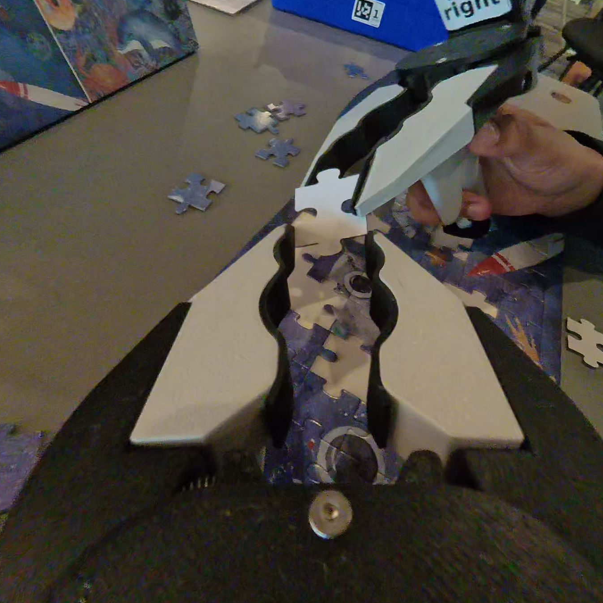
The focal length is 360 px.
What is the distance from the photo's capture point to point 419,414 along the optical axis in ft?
0.22

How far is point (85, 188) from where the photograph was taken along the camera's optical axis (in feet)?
0.81

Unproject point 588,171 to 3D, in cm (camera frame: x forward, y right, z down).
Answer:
(20.8, 18.8, -8.5)

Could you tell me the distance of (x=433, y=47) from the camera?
0.20m

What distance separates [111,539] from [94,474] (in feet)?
0.05

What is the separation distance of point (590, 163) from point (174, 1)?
0.38 metres

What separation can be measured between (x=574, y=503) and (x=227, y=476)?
0.181 ft

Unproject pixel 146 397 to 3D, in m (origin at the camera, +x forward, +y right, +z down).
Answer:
(0.076, -0.029, 0.018)

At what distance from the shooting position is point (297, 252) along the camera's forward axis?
241mm

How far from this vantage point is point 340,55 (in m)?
0.43

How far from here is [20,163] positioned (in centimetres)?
24.9

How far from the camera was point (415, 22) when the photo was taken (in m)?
0.45

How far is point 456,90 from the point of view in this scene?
146mm

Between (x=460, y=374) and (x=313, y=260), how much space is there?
171mm

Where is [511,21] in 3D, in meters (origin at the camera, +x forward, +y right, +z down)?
(0.179, 0.120, -0.160)

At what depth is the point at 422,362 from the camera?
0.08m
